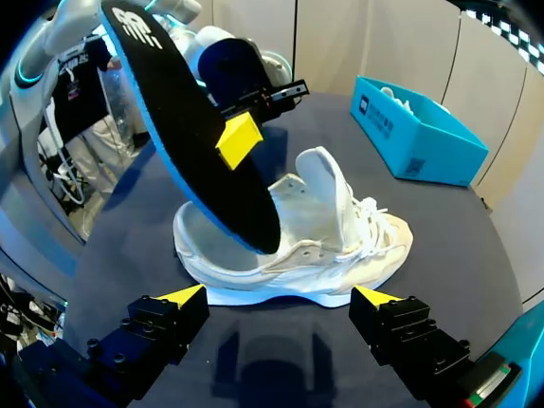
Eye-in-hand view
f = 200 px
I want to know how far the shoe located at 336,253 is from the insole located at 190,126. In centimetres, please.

Around 14.1 cm.

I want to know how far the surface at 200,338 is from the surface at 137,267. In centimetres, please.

Around 14.7 cm.

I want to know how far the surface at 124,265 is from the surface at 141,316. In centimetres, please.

Around 25.4 cm.

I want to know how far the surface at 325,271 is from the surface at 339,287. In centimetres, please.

Around 3.2 cm.

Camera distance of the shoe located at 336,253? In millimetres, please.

Around 154 mm.

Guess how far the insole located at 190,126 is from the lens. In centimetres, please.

Around 10.5 cm.

